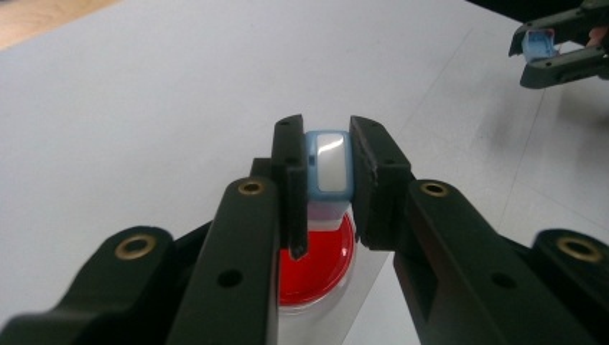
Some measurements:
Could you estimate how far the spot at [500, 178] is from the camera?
Depth: 23.8 centimetres.
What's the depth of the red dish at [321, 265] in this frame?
It's roughly 17.2 centimetres from the lens.
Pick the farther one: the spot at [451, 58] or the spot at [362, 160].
Looks like the spot at [451, 58].
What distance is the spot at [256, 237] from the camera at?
6.3 centimetres.
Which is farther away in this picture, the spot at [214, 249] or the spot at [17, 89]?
Farther: the spot at [17, 89]
